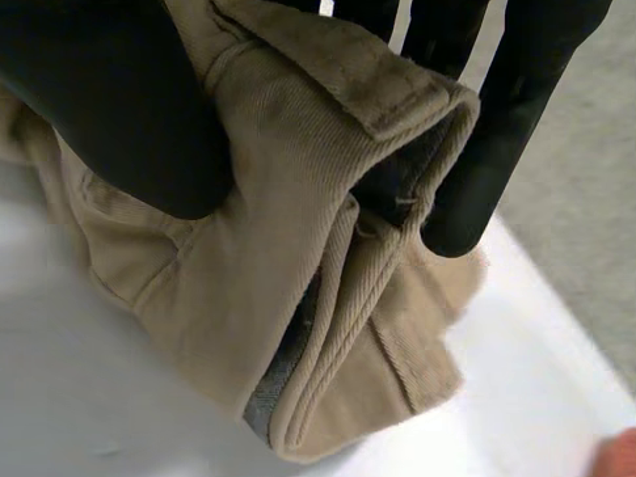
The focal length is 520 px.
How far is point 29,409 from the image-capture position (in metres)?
0.120

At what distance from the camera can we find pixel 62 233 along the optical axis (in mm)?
156

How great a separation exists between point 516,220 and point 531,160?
7.0 centimetres

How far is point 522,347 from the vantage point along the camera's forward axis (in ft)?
1.275

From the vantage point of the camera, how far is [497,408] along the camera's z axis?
29.8cm

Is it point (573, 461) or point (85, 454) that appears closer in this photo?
point (85, 454)

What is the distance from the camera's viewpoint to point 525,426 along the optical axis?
0.311 meters

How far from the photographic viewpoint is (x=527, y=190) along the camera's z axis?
0.593 metres

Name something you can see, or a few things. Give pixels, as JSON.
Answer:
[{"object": "tan shorts", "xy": [311, 193]}]

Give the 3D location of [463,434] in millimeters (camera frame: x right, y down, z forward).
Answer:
(71, 96, 255)

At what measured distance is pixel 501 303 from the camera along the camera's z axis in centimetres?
41.5

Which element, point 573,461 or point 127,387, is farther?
point 573,461

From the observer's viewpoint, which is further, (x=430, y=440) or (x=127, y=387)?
(x=430, y=440)

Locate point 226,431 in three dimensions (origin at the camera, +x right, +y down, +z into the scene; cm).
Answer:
(-2.8, 6.0, 15.7)

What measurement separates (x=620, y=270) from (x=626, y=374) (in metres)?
0.113

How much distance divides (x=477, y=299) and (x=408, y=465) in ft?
0.641

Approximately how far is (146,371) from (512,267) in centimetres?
43.3

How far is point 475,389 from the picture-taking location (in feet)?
0.955
